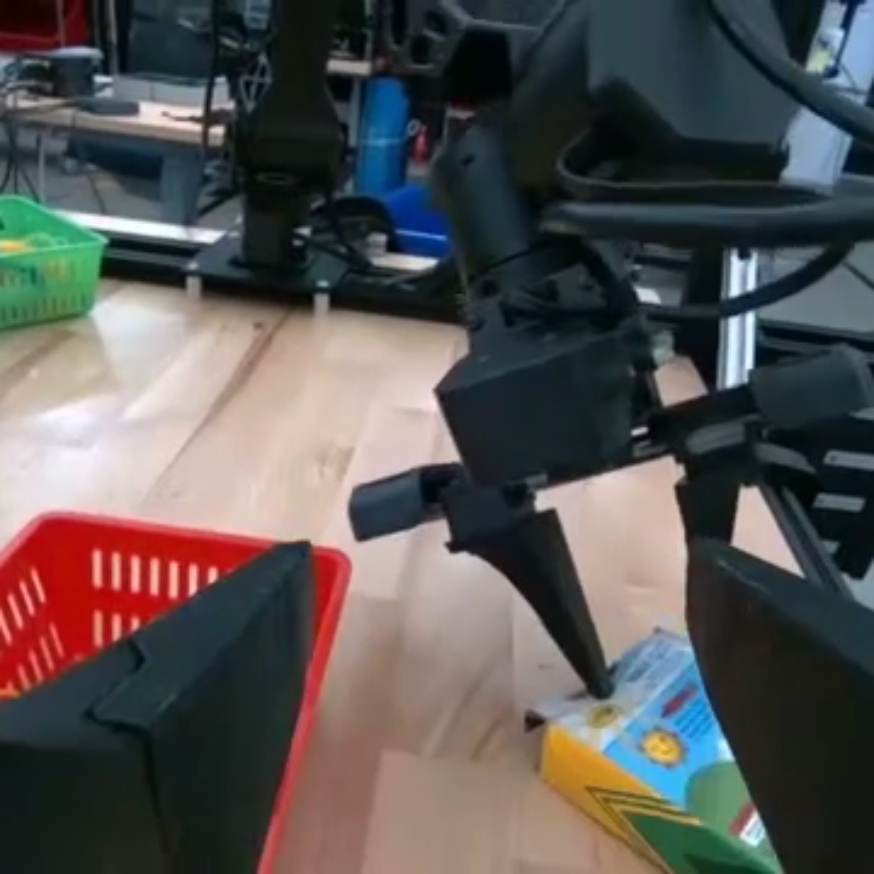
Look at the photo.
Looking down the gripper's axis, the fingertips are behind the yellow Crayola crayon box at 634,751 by 0.109 m.
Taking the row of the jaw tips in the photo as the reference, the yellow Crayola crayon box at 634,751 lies below it.
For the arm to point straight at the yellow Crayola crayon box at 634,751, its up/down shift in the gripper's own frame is 0.125 m down.
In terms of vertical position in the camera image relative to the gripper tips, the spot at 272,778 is further down.
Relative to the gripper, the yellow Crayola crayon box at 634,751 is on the right.
